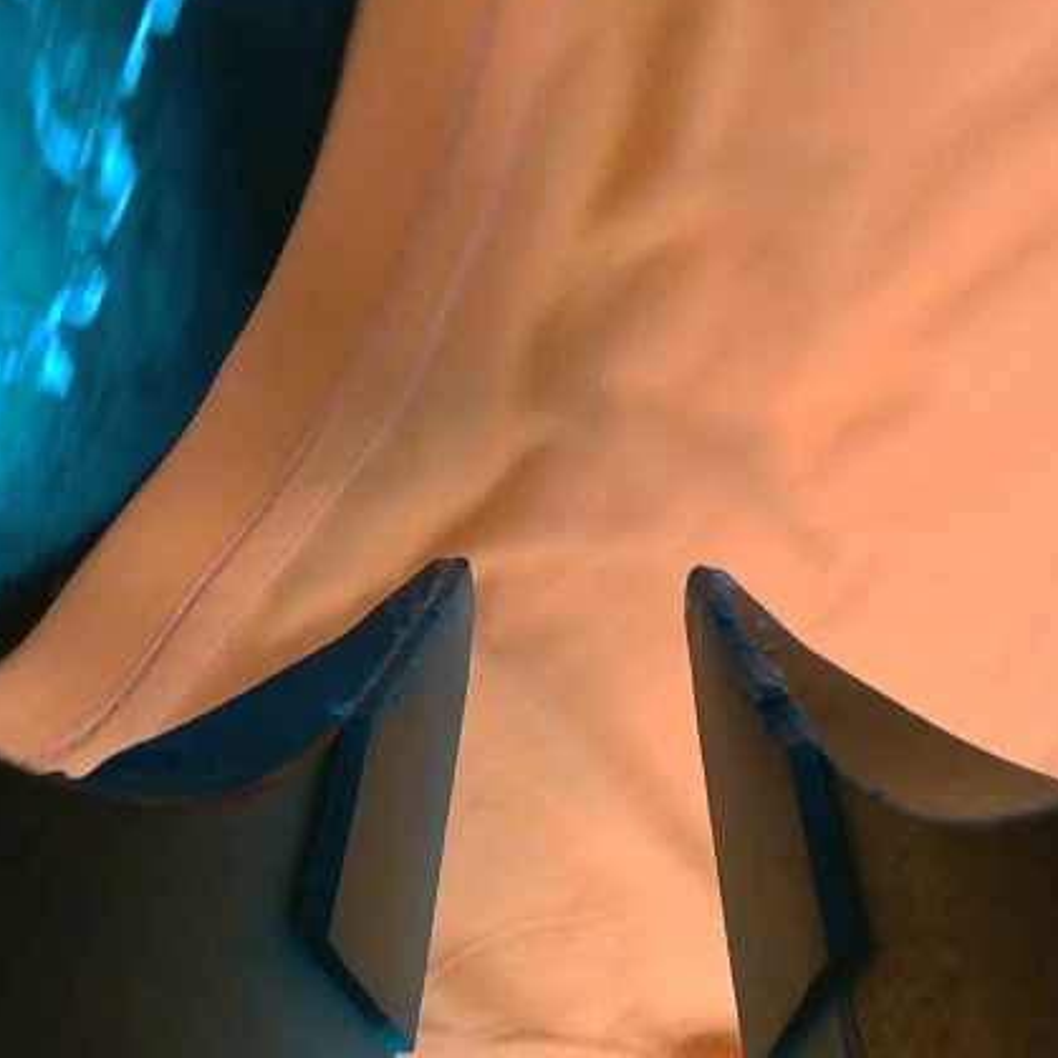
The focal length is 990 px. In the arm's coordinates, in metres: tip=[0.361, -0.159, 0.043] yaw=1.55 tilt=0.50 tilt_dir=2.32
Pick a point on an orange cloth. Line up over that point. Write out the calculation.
Orange cloth: pixel (879, 231)
Where the gripper would land: (507, 475)
Offset right in the image ≈ 0.072 m
Offset up in the image ≈ 0.038 m
Image right, in the arm's axes = (cos(yaw), sin(yaw)) = (cos(1.55), sin(1.55)) = (0.021, 1.000)
Image up, in the arm's axes = (-sin(yaw), cos(yaw)) = (-1.000, 0.021)
Move = offset right × image right + offset up × image up = 0.072 × (0.021, 1.000) + 0.038 × (-1.000, 0.021) = (-0.036, 0.073) m
Goal = tip + move = (0.361, -0.159) + (-0.036, 0.073) = (0.325, -0.086) m
Distance to move = √((-0.036)² + 0.073²) = 0.081 m
Lined up before moving (within 0.02 m)? 0.081 ≥ 0.02, so no
